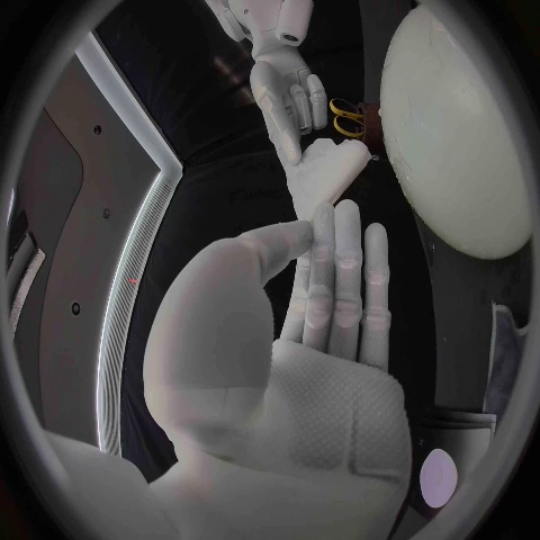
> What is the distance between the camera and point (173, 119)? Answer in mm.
Depth: 867 millimeters.
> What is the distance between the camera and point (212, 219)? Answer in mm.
Depth: 893 millimeters.
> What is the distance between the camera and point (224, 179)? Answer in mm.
Depth: 973 millimeters.
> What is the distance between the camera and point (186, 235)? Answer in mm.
Depth: 942 millimeters.
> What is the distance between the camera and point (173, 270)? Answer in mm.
Depth: 888 millimeters.
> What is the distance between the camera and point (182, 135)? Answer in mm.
Depth: 993 millimeters.
